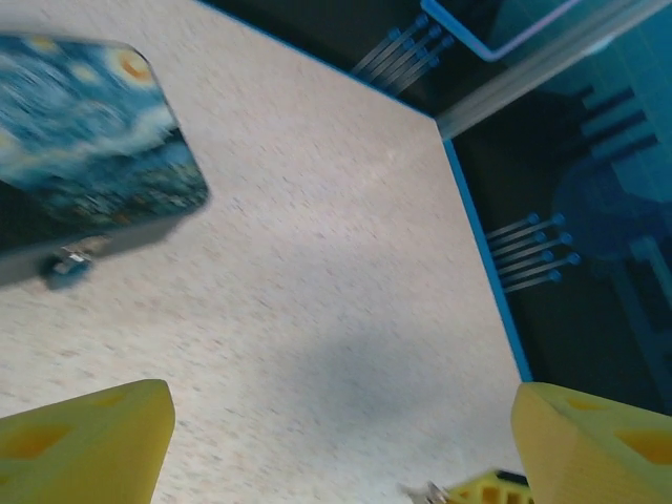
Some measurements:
### Range to pixel (352,171)? No need to be exact. Tell me briefly.
Around 0.56 m.

### Give the 3D distance separating the speckled table at (347,263) and pixel (263,189). No need to be exact. Tell me briefly.
Looks like 0.13 m.

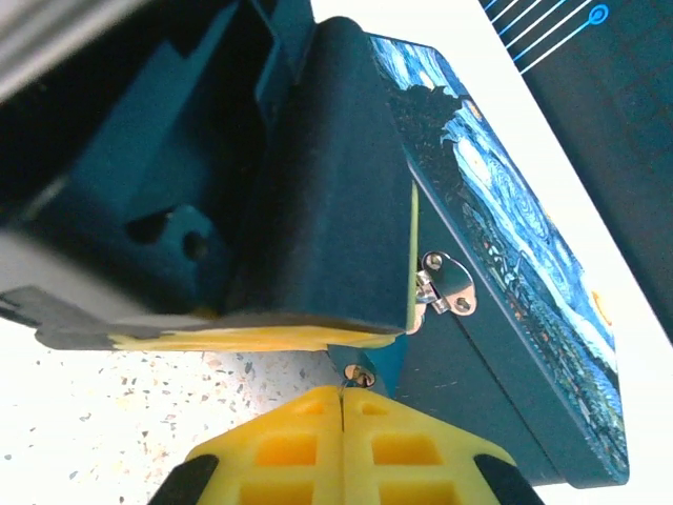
### Range to the silver latch at (447,284)? No need to be exact. Tell me briefly.
Around 0.13 m.

### Give the 3D distance separating the silver latch at (447,284) and the key at (355,375). No need to be exact. Tell me briefly.
Looks like 0.04 m.

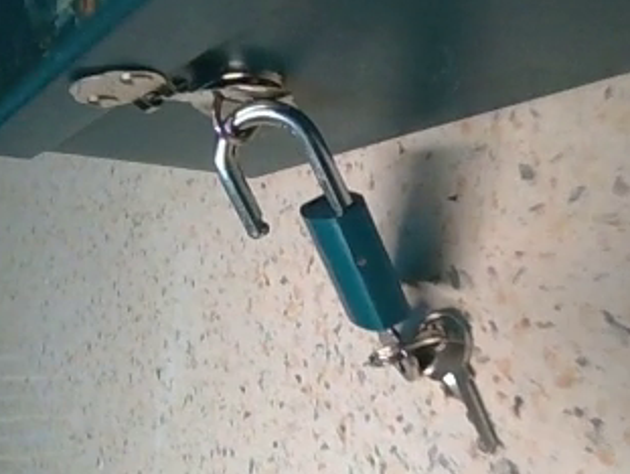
### Range to the key at (458,385)? No need to be exact. Tell me briefly.
Around 0.15 m.

### Give the 3D distance separating the key at (458,385) and the padlock at (351,270). No need to be exact. Tell me briefly.
Looks like 0.03 m.

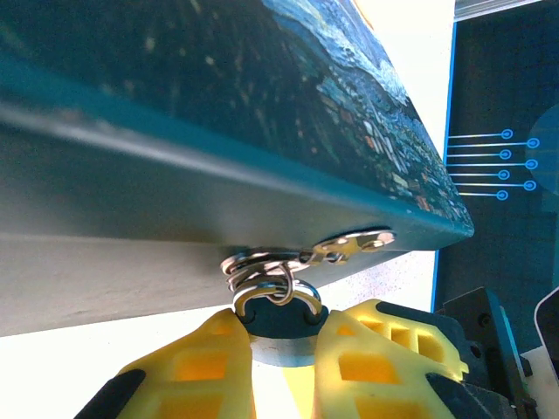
### Range to pixel (256,143)? No need to be exact. Tell me briefly.
Around 0.04 m.

### Give the 3D distance separating the painted tin at (218,88) and the small dark-blue padlock at (275,316). No need to be exact. Tell me briefly.
Looks like 0.06 m.

